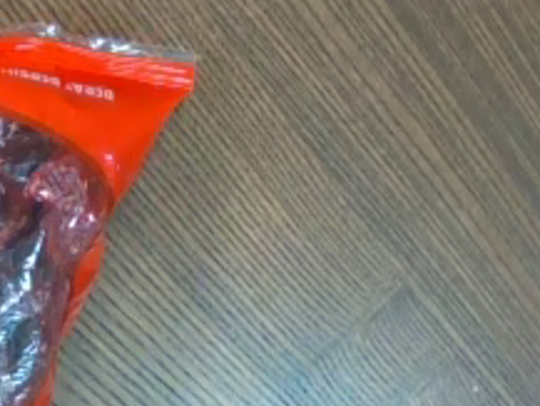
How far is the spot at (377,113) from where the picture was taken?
22.8cm

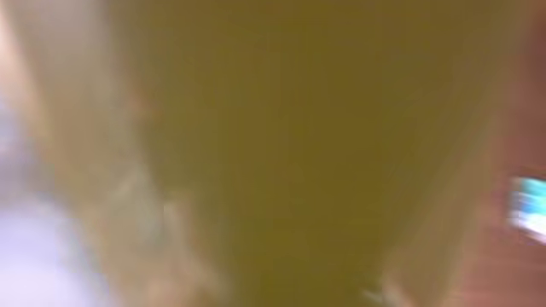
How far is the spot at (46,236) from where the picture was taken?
18.3cm

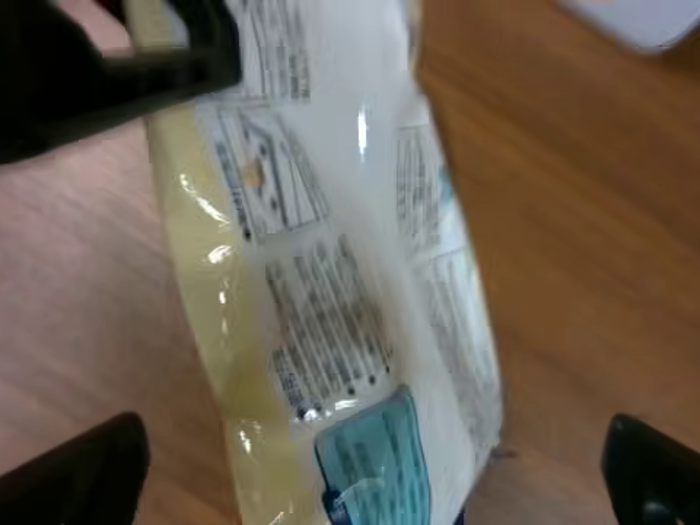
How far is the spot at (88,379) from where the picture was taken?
20.7cm

